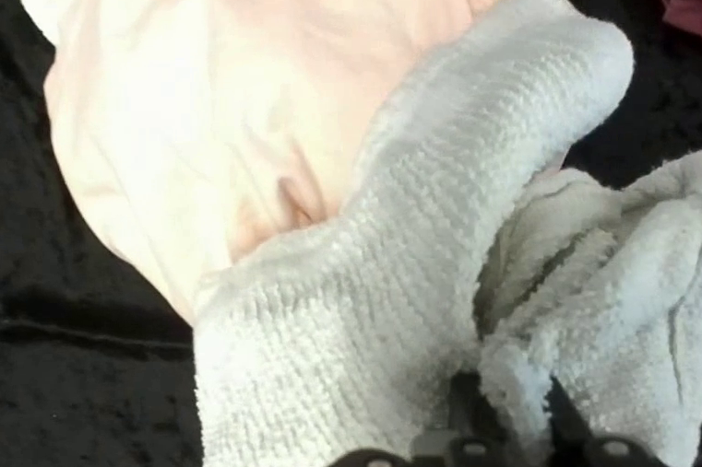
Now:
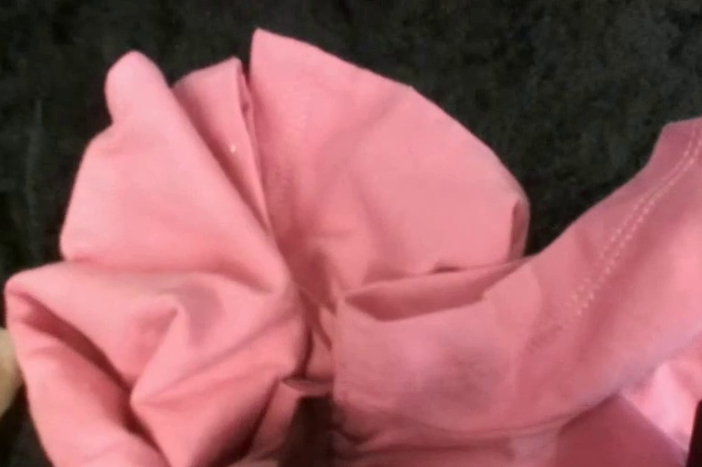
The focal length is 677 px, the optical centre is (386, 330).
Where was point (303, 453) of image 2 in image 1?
on the gripper
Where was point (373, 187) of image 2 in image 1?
out of view
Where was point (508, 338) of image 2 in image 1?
out of view
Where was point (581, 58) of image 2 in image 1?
out of view
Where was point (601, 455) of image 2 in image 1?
out of view
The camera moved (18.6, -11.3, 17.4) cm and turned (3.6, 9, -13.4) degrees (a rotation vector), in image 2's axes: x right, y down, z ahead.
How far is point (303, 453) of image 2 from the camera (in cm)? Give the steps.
Match in image 1: it moves with the camera, so can't triangulate
Depth ≈ 13.0 cm
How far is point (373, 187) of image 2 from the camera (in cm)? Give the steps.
Match in image 1: out of view, so can't triangulate
Depth ≈ 17.8 cm
